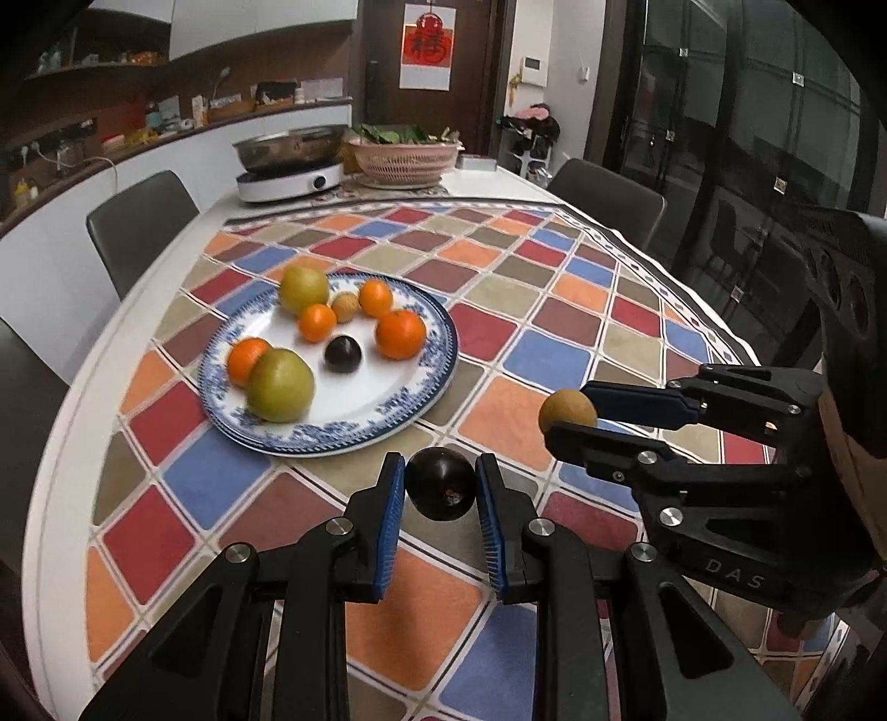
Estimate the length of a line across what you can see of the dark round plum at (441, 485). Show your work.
True size: about 2.7 cm
Opposite edges: (441, 446), (441, 521)
Size in the image = 521 - 446 = 75 px
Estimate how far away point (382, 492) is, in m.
0.101
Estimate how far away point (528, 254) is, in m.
0.434
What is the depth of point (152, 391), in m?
0.221
